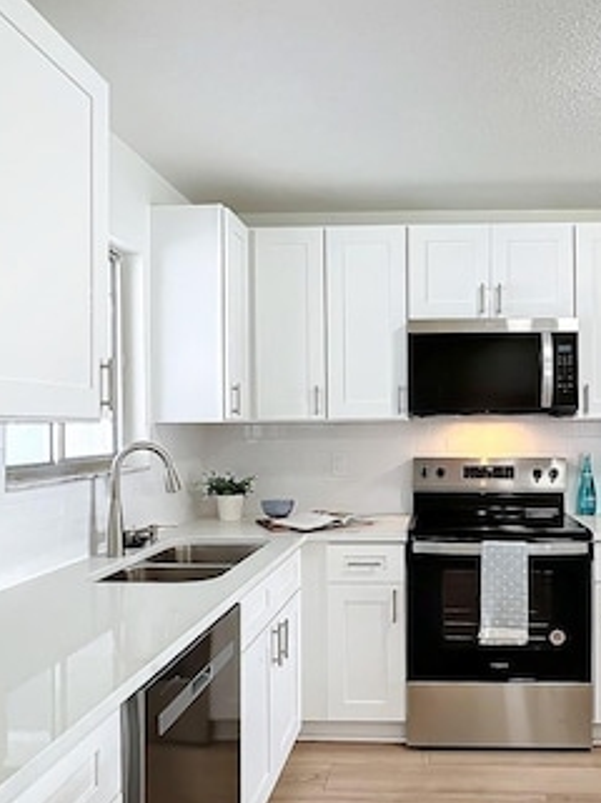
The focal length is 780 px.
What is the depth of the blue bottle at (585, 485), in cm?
373.4
